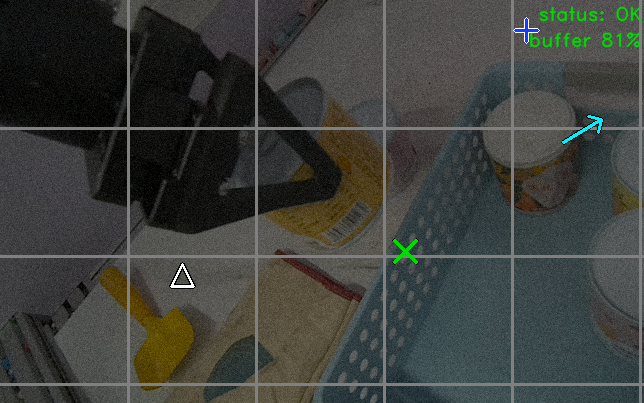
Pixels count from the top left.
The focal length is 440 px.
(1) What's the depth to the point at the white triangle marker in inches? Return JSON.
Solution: {"estimate_in": 21}
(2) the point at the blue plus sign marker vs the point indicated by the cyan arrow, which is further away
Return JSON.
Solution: {"estimate": "point at the blue plus sign marker"}
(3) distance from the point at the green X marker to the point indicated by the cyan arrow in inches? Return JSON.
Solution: {"estimate_in": 7}
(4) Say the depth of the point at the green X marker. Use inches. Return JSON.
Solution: {"estimate_in": 12}
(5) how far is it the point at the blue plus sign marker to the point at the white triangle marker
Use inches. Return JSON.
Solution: {"estimate_in": 19}
